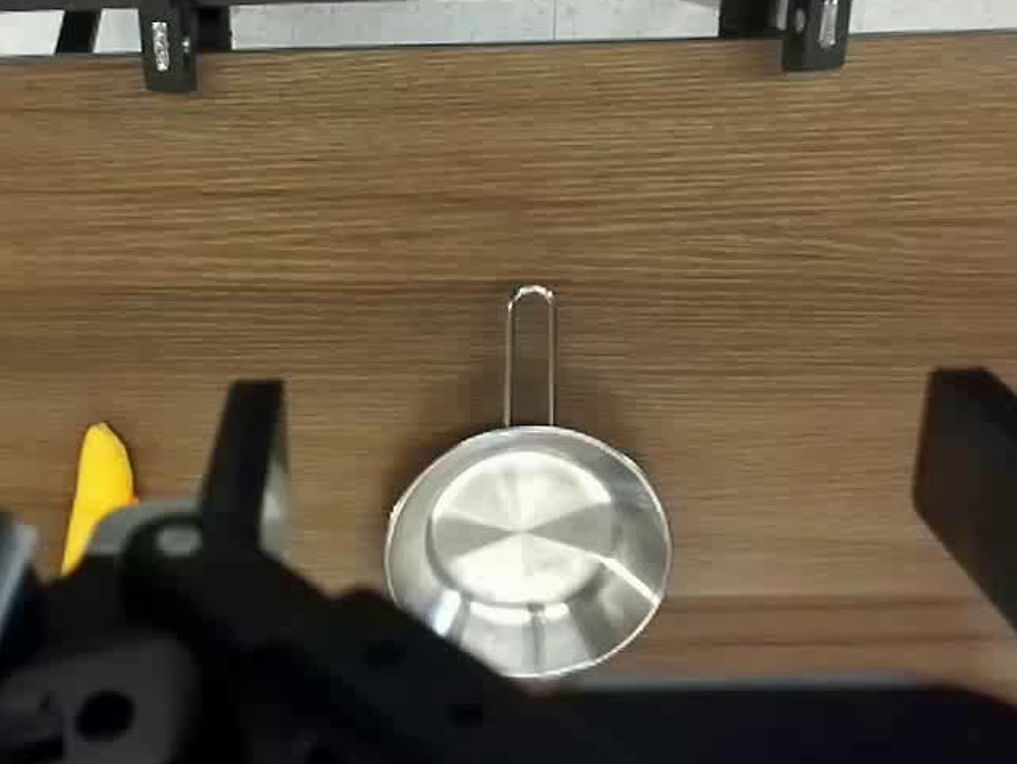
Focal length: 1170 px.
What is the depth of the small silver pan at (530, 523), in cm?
56.5
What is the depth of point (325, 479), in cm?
58.1
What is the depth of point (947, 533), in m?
0.156
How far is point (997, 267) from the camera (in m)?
0.537
